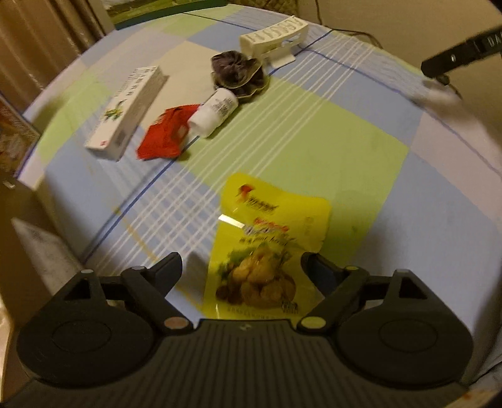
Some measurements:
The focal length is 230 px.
From this photo, how wide is the small white bottle?
=> 26 millimeters
